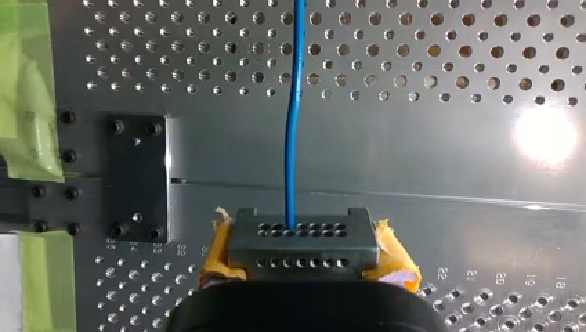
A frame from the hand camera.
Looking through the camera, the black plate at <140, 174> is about 32cm away.
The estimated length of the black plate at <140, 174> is 10cm.
